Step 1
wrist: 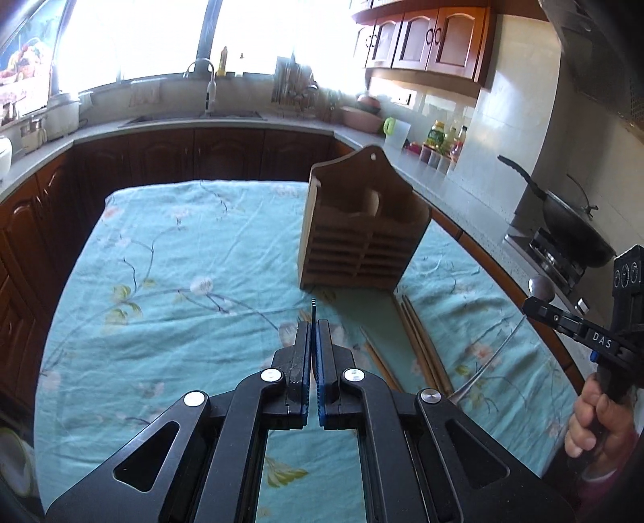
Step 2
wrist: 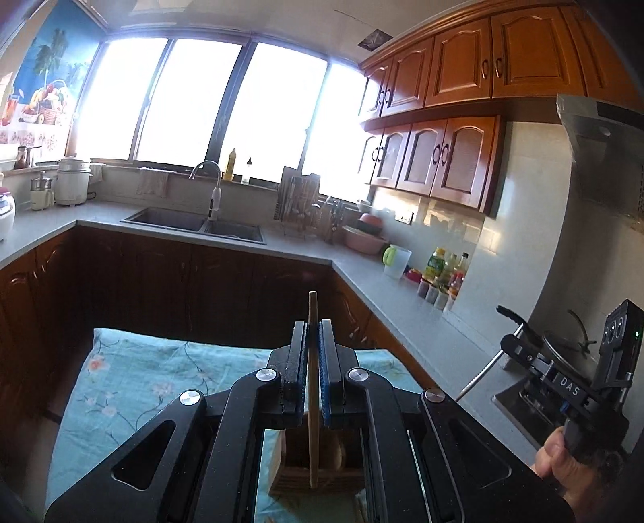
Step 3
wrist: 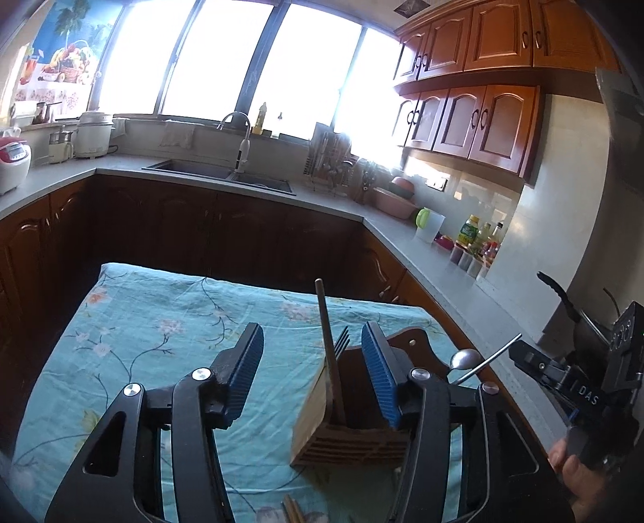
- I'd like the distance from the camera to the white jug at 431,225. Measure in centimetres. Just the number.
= 114.5
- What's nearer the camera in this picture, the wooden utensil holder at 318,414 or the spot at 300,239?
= wooden utensil holder at 318,414
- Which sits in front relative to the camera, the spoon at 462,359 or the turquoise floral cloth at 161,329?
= spoon
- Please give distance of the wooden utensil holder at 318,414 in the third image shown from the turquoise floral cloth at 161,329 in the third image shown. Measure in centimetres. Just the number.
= 28.1
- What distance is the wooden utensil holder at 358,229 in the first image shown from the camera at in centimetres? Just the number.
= 27.5
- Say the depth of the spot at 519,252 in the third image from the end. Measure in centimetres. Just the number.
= 46.6
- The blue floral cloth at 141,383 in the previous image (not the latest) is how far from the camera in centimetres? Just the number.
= 35.2
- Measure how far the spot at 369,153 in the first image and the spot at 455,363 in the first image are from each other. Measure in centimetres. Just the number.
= 29.0
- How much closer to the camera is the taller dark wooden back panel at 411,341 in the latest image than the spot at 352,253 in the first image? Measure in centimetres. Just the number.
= 8.9
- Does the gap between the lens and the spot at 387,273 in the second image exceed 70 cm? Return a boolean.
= True
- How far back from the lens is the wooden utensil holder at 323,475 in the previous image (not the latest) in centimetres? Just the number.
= 21.5
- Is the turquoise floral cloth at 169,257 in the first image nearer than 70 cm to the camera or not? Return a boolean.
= True
